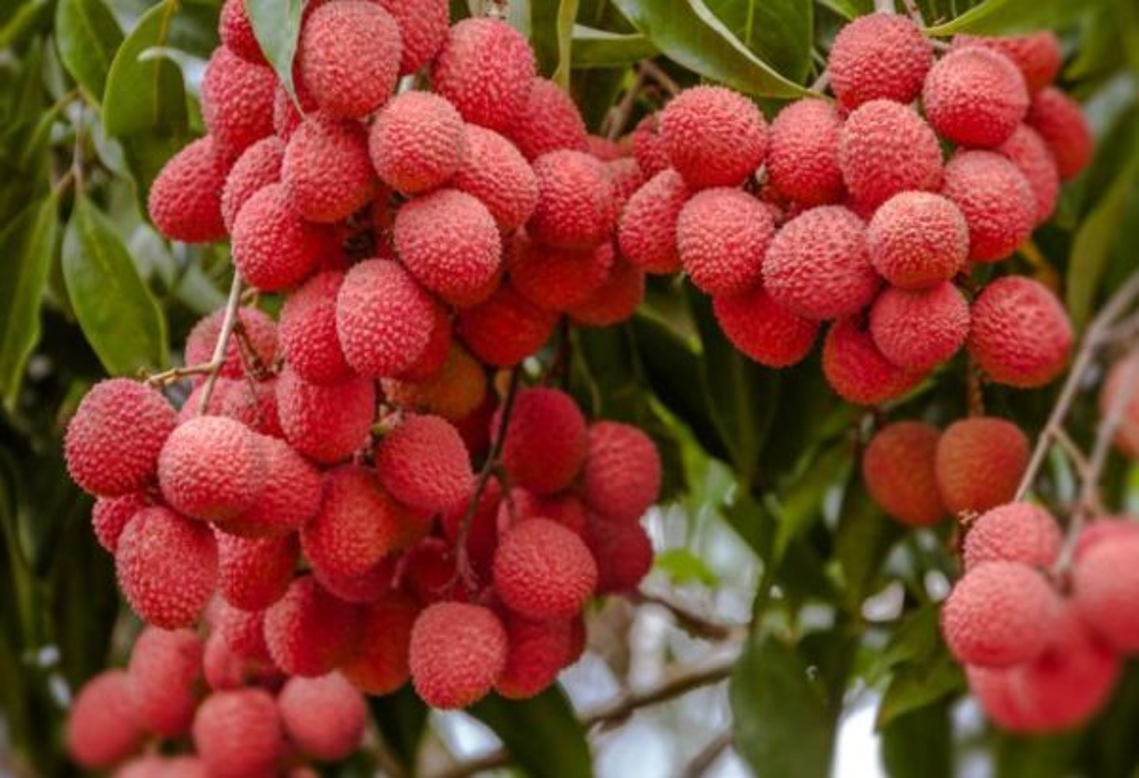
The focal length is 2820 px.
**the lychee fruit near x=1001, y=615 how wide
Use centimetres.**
I'd put it at 3.0 centimetres.

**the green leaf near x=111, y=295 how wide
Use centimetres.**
I'd put it at 2.7 centimetres.

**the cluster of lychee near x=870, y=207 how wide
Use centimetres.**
I'd put it at 14.5 centimetres.

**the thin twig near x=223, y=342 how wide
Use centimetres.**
I'd put it at 0.3 centimetres.

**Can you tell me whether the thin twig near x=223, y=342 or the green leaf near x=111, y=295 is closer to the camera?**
The thin twig is nearer the lens.

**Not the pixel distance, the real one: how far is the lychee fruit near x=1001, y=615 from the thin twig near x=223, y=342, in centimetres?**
My estimate is 29.5 centimetres.

